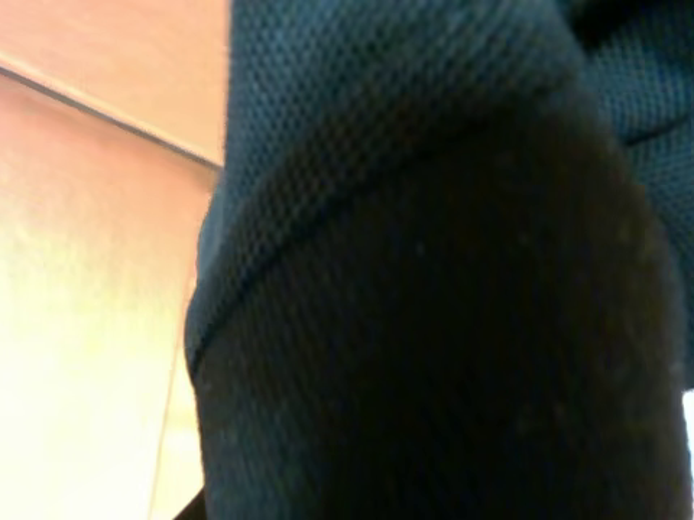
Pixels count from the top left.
[request] the depth at the surface at (284, 132)?
A. 6.6 cm
B. 12.2 cm
[reply] A
[request] The surface at (687, 205) is how far from the camera?
A. 7.9 cm
B. 11.4 cm
[reply] A
[request] Quick one: the surface at (420, 205) or the surface at (20, 78), which is farther out from the camera?
A. the surface at (20, 78)
B. the surface at (420, 205)
[reply] A
[request] In this picture, how far from the camera is the surface at (174, 129)?
A. 186.0 cm
B. 47.4 cm
C. 93.9 cm
[reply] B
[request] i need the depth for the surface at (564, 275)
A. 8.4 cm
B. 5.6 cm
[reply] B
[request] Is the surface at (58, 347) more than 20 cm from where the picture was taken?
A. Yes
B. No
[reply] A
